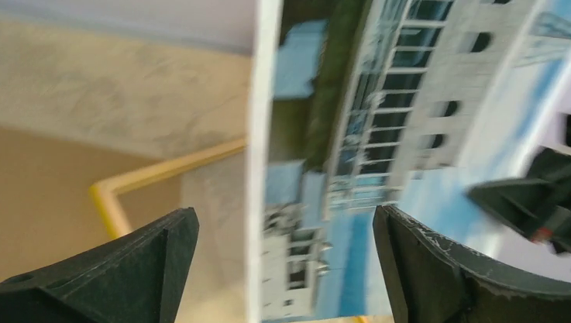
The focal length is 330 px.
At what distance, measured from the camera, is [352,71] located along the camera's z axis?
0.758ft

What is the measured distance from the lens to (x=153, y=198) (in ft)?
1.570

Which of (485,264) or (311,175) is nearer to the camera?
(485,264)

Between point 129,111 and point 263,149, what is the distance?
0.338 metres

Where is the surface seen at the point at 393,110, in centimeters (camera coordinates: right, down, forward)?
(8.5, -4.0, 25.6)

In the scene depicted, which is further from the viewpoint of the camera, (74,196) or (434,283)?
(74,196)

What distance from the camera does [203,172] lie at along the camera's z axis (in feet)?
1.804

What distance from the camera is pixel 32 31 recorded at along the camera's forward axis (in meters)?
0.458

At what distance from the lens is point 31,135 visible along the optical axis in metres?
0.412

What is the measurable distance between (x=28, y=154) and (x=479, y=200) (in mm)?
513

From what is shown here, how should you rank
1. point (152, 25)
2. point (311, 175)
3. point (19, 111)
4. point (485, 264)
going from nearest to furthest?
point (485, 264) → point (311, 175) → point (19, 111) → point (152, 25)

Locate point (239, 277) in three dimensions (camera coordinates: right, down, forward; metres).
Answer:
(-0.071, 0.179, 0.521)

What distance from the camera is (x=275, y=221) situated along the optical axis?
0.947 feet

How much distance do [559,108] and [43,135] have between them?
927 millimetres

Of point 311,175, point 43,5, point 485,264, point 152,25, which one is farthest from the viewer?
point 152,25

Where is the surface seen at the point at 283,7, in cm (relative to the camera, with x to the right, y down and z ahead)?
(-0.1, -9.3, 19.9)

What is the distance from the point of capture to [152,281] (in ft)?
0.345

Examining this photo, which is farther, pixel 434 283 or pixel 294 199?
pixel 294 199

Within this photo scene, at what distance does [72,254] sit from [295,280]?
26.2cm

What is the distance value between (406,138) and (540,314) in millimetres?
242

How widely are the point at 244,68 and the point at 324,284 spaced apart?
514 millimetres

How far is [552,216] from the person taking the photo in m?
0.338

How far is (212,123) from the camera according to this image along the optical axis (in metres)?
0.600
